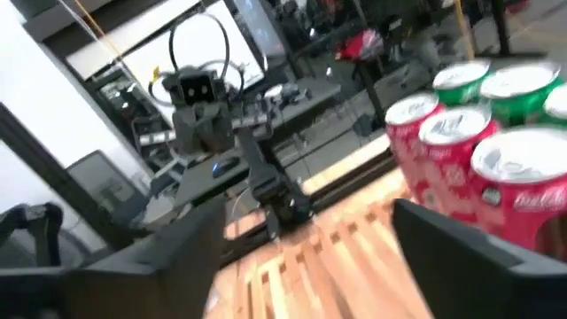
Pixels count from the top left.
Q: If the red-and-white can @ <454, 129> were pushed a little toward the right edge of the frame, would it get farther from the centre?
A: Yes
Q: In standard image coordinates, where y grows downward, which of the red can @ <518, 184> or the red-and-white can @ <454, 129> has the smaller y value?
A: The red-and-white can
Q: From the camera's view, which way would the red-and-white can @ <454, 129> have to be slid to move it toward the gripper, right or left?
A: Left
